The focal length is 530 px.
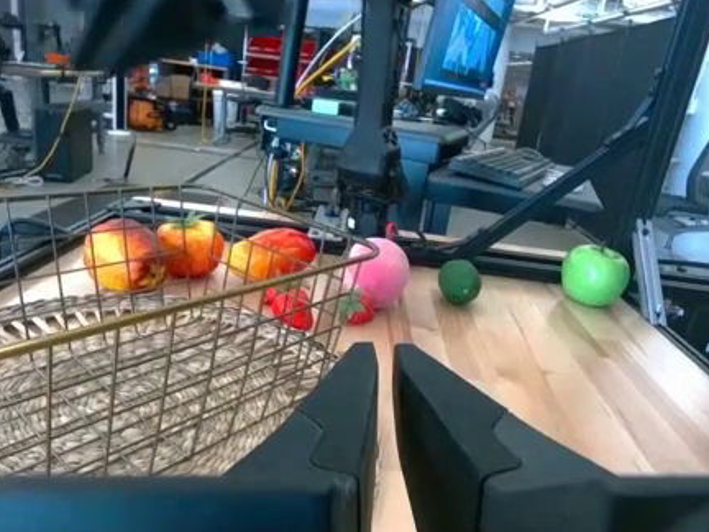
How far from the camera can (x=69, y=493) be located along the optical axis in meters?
0.034

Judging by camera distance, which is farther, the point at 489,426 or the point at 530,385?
the point at 530,385

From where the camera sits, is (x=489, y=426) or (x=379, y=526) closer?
(x=489, y=426)

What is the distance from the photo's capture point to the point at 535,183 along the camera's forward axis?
0.821 m

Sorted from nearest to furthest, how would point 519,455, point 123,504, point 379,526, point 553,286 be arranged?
point 123,504 → point 519,455 → point 379,526 → point 553,286

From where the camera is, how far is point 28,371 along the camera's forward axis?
31.7cm

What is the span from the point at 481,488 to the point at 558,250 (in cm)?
62.9

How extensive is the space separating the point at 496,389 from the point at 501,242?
1.008 feet

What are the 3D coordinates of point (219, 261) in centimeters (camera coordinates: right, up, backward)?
(-12.2, 0.4, -47.6)

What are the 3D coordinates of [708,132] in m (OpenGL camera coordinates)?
(2.017, 0.764, -3.087)

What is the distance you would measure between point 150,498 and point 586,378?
424mm

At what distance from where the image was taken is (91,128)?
364.5 centimetres

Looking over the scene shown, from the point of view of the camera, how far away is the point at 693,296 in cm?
54.3

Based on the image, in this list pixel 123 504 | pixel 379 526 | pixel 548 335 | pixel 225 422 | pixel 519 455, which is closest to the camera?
pixel 123 504

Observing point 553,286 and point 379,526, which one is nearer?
point 379,526

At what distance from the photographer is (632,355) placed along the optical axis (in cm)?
44.7

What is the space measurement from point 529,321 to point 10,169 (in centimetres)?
389.7

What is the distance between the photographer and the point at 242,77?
158.80 inches

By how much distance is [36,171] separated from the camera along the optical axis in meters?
3.466

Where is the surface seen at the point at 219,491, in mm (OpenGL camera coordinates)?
(-9, -15, -34)

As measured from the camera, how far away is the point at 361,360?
9.6 centimetres

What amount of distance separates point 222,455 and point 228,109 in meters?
4.150

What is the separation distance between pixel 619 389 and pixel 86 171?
3.890m
